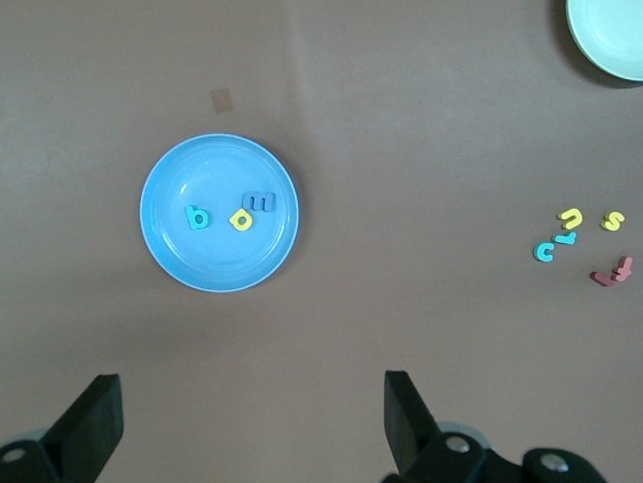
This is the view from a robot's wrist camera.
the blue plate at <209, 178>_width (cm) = 19.8
